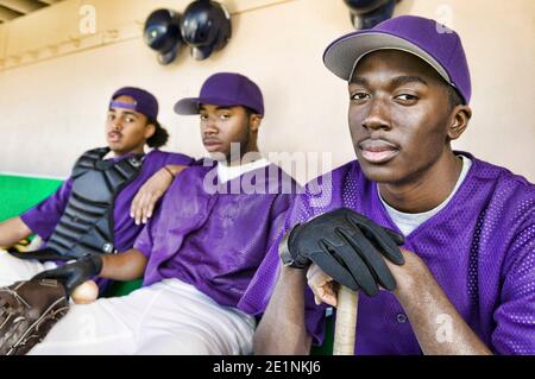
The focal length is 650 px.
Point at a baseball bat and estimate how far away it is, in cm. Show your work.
Location: (345, 322)
Edge pixels: (342, 354), (347, 288)
Span in the image = sqrt((347 - 342)^2 + (354 - 288)^2) = 66 px
True span: about 10.6 cm
Depth = focal length * true span / span in the image = 650 * 10.6 / 66 = 104.4 cm
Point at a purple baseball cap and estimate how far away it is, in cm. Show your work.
Location: (409, 42)
Edge pixels: (331, 43), (465, 55)
Span in the image = sqrt((465 - 331)^2 + (55 - 43)^2) = 135 px
True span: about 23.8 cm
Depth = focal length * true span / span in the image = 650 * 23.8 / 135 = 114.6 cm
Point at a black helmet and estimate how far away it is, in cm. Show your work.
Location: (164, 35)
Edge pixels: (161, 10), (168, 63)
Span in the image = sqrt((168 - 161)^2 + (63 - 10)^2) = 53 px
True span: about 21.2 cm
Depth = focal length * true span / span in the image = 650 * 21.2 / 53 = 260.0 cm
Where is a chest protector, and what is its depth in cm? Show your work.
Location: (93, 204)
Edge pixels: (70, 256), (108, 149)
Span in the image = sqrt((108 - 70)^2 + (256 - 149)^2) = 114 px
True span: about 35.4 cm
Depth = focal length * true span / span in the image = 650 * 35.4 / 114 = 201.8 cm
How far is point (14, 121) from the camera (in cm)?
344.9
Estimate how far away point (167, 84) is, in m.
2.749
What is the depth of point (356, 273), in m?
1.008
